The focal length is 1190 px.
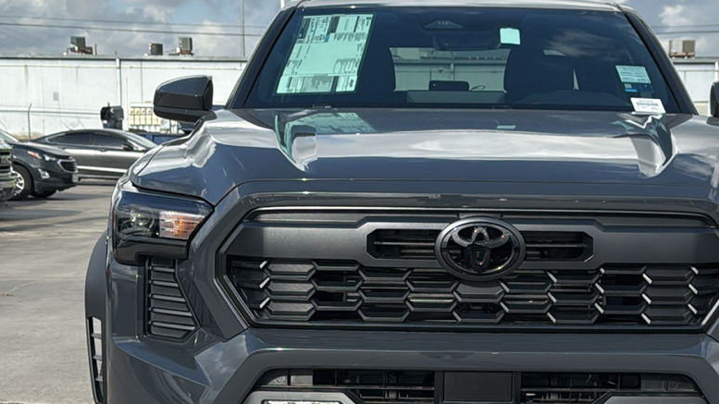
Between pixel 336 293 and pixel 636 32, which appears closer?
pixel 336 293

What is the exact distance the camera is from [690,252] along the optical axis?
265cm

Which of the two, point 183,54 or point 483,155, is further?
point 183,54

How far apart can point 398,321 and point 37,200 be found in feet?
70.2

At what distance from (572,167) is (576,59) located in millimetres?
1533

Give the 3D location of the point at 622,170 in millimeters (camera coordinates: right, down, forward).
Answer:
(624, -75, 2805)

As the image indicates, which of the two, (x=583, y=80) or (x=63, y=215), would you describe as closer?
(x=583, y=80)

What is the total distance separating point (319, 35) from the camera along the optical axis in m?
4.42

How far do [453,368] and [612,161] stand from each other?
683 millimetres

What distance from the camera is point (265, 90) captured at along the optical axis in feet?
13.6

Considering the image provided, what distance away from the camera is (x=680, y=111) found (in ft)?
12.8

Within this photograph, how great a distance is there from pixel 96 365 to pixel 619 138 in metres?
1.48

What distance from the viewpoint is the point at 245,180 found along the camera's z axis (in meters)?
2.77

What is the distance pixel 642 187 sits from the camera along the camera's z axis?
106 inches

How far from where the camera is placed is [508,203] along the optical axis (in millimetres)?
2664

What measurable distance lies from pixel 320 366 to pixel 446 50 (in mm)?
1948

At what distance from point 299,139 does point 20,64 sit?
54.2m

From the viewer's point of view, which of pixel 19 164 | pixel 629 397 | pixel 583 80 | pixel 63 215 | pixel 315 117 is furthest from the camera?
pixel 19 164

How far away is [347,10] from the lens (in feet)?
14.9

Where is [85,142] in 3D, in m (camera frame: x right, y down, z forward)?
(-6.41, -1.38, 28.63)

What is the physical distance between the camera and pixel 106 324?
9.43 feet

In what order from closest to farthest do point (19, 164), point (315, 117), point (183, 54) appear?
point (315, 117)
point (19, 164)
point (183, 54)

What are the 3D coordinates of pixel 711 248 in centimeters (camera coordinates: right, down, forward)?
(79, 10, 265)
